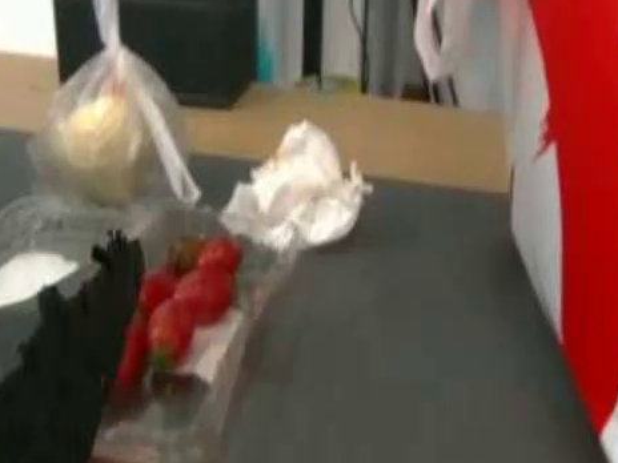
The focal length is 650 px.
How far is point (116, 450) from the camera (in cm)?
28.9
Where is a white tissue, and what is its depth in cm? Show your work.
Location: (297, 200)
Endpoints: (261, 166), (341, 238)
Apparent size = sqrt((341 - 261)^2 + (238 - 166)^2) = 108 px
Real size: about 8.7 cm
Depth = focal length * real size / apparent size = 650 * 8.7 / 108 = 52.4 cm
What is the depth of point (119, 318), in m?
0.116
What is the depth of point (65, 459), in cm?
9.6
